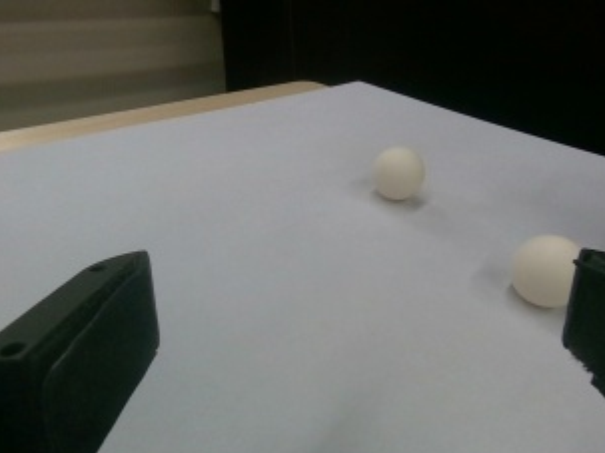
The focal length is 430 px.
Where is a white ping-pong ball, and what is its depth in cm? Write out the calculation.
Position in the image: (546, 254)
Endpoints: (535, 305), (551, 237)
Size in the image = sqrt((551 - 535)^2 + (305 - 237)^2) = 70 px
Actual size ≈ 3.8 cm
Depth = focal length * actual size / size in the image = 430 * 3.8 / 70 = 23.3 cm
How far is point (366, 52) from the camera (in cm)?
107.2
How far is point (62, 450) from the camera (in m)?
0.060
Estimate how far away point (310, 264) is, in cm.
25.8
